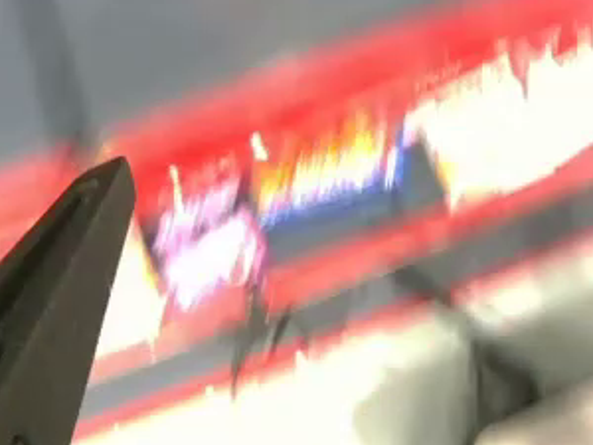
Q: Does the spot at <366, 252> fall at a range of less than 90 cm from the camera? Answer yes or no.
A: Yes
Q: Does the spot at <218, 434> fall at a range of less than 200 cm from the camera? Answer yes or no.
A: Yes
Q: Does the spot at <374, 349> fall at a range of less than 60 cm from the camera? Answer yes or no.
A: No
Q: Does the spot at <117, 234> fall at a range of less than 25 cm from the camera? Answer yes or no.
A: Yes
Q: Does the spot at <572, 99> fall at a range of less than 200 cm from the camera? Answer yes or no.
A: Yes
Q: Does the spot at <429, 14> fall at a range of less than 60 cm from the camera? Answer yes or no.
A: Yes
